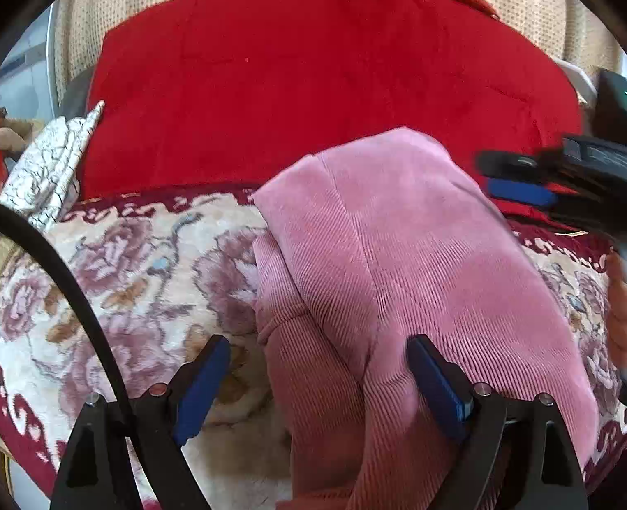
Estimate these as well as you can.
Q1. What distance separates pixel x=345, y=90 from the camera, in cm? Return JSON.
A1. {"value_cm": 35.4}

Q2. What depth does the camera see pixel x=502, y=242 at, in cm? Return JSON.
A2. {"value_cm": 12.6}

Q3. What's the depth to pixel x=300, y=373, in cm? Return JSON.
A3. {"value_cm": 11.5}

Q4. In terms of depth, which comes first from the camera: pixel x=213, y=89 or pixel x=183, y=225? Return JSON.
A4. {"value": "pixel x=183, y=225"}

Q5. How far away from the viewer does pixel x=154, y=352 sit, in cm? Return JSON.
A5. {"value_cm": 14.7}

